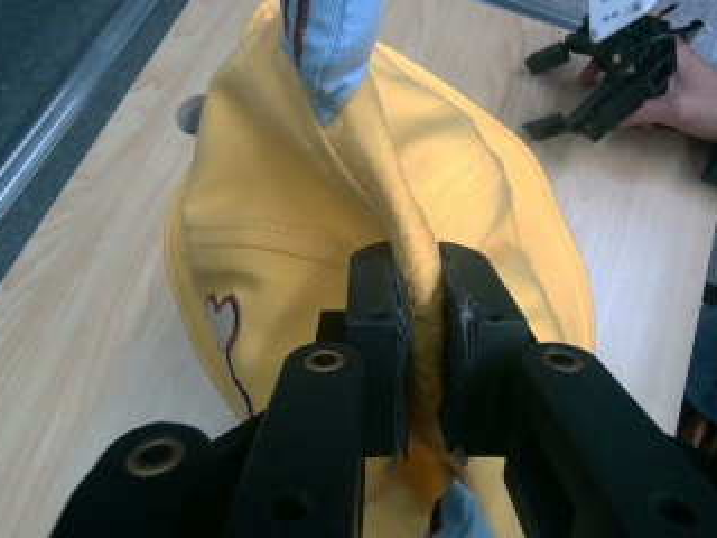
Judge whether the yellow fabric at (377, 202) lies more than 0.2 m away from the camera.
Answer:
no
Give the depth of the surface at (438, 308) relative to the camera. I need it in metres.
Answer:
0.09 m
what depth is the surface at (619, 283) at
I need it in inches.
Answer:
17 in
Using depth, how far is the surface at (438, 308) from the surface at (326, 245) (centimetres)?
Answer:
5 cm
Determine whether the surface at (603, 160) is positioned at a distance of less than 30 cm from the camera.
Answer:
no
